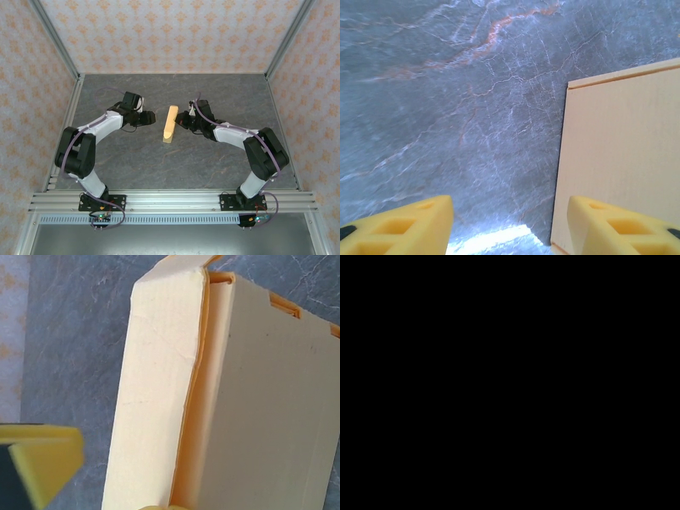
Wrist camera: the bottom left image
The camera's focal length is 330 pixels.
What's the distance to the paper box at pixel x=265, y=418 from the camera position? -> 0.111 metres from the camera.
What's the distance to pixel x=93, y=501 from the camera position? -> 0.343 metres from the camera.
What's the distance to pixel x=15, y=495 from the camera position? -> 0.150 metres from the camera.
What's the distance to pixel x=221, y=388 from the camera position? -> 0.094 metres from the camera.
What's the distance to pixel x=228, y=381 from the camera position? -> 0.095 metres from the camera.
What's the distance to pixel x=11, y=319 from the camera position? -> 0.654 metres from the camera.
